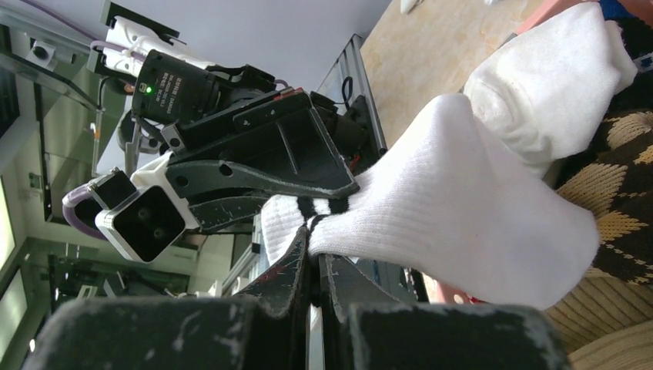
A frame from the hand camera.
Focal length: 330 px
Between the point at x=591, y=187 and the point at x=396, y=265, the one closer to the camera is the point at x=591, y=187.
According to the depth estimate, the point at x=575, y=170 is 18 cm from the camera.
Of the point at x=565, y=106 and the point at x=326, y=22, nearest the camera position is the point at x=565, y=106.
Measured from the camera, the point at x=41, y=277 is 399 cm away.
